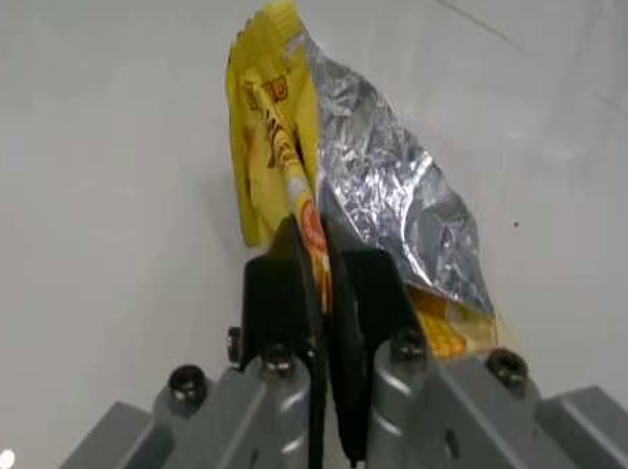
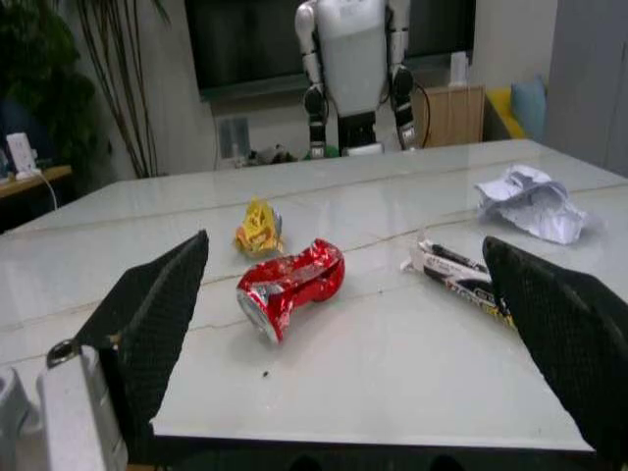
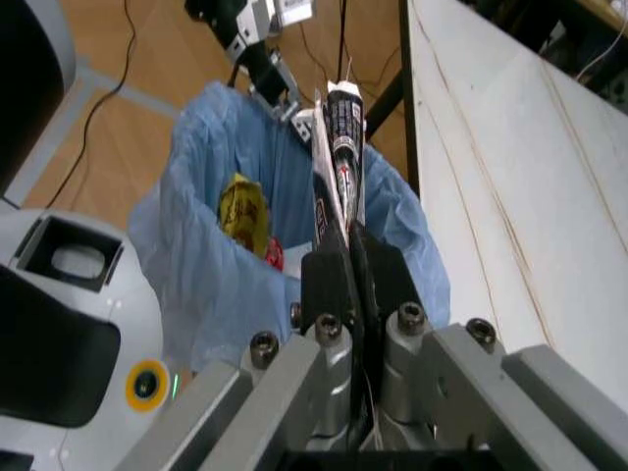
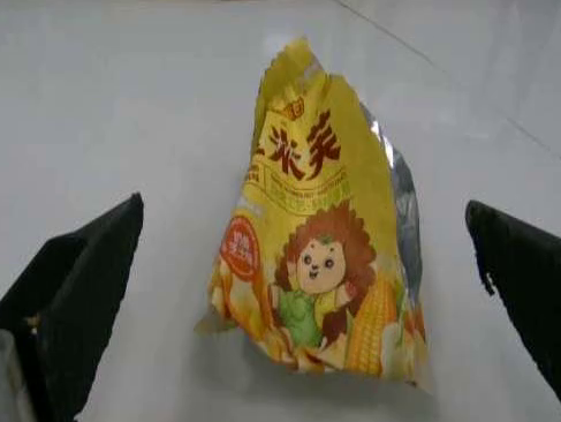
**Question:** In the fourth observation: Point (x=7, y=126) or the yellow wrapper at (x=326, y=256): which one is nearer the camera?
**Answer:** the yellow wrapper at (x=326, y=256)

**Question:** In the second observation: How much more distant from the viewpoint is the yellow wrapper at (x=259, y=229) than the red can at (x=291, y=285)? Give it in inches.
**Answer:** 6.9 inches

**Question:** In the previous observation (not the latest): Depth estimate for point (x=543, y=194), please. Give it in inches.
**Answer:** 22.3 inches

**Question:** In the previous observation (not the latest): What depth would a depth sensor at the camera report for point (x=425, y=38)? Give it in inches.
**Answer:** 24.6 inches

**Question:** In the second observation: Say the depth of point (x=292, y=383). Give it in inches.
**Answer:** 10.8 inches

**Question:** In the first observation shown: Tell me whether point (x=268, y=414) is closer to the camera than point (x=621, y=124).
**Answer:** yes

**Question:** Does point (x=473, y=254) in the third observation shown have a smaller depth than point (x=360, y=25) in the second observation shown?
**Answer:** yes

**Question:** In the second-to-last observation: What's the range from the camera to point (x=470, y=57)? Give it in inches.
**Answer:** 26.2 inches

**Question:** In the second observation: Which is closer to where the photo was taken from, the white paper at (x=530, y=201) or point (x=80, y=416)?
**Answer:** point (x=80, y=416)

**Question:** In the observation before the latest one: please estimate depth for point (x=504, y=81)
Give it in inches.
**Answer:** 26.8 inches

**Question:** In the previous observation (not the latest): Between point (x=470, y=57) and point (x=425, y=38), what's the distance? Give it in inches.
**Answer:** 4.6 inches

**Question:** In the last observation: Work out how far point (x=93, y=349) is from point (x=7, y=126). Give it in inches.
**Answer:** 7.4 inches

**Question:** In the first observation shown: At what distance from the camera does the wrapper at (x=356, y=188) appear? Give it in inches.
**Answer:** 5.2 inches

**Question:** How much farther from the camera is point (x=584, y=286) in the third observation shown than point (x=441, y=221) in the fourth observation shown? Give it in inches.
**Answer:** 13.0 inches

